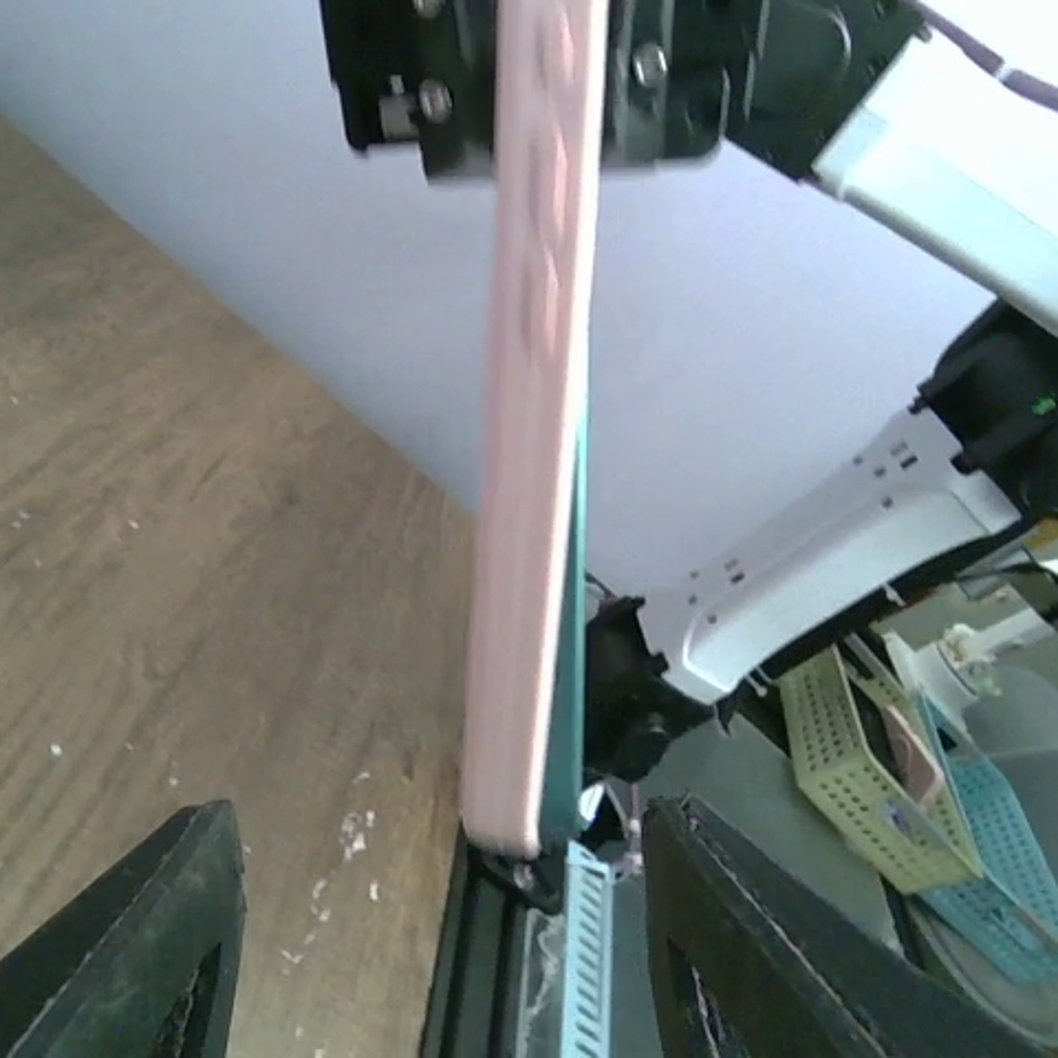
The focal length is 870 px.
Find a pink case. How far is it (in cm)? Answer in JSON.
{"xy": [552, 38], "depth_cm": 10.1}
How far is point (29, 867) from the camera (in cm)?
35.0
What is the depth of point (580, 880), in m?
0.577
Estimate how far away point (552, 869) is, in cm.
55.7
